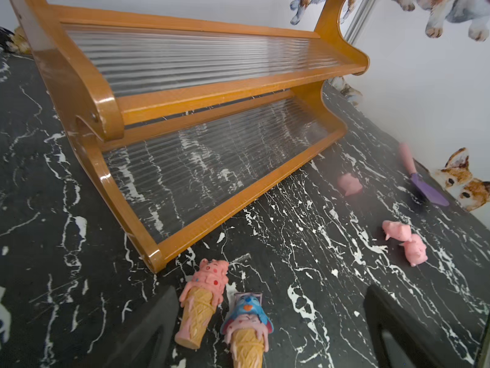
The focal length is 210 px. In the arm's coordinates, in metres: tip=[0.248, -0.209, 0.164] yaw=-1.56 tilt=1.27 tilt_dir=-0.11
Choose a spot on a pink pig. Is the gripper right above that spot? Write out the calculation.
Pink pig: pixel (416, 256)
Where the gripper would land: (216, 348)
Offset right in the image ≈ 0.305 m
Offset up in the image ≈ 0.124 m
Image right, in the arm's axes = (cos(yaw), sin(yaw)) = (cos(-1.56), sin(-1.56)) = (0.011, -1.000)
Image up, in the arm's axes = (-sin(yaw), cos(yaw)) = (1.000, 0.011)
Move = offset right × image right + offset up × image up = 0.305 × (0.011, -1.000) + 0.124 × (1.000, 0.011) = (0.127, -0.304) m
Goal = tip + move = (0.248, -0.209) + (0.127, -0.304) = (0.375, -0.513) m
Distance to move = √(0.127² + (-0.304)²) = 0.329 m
Lined up (within 0.02 m)? 0.329 ≥ 0.02, so no
